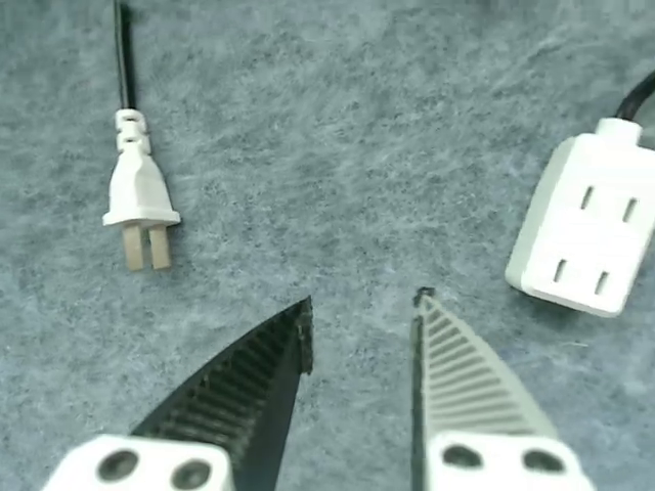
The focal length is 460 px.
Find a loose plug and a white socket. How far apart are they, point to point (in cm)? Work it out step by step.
Loose plug: at (138, 195), depth ~ 14.4 cm
White socket: at (588, 230), depth ~ 12.9 cm
Offset across the image ~ 13.2 cm
Depth offset = 14.4 - 12.9 = 1.5 cm
Distance = sqrt(offset across the image**2 + depth offset**2) = sqrt(13.2**2 + 1.5**2) = 13.3 cm
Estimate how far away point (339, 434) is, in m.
0.164
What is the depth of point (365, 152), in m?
0.152
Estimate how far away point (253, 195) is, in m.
0.159
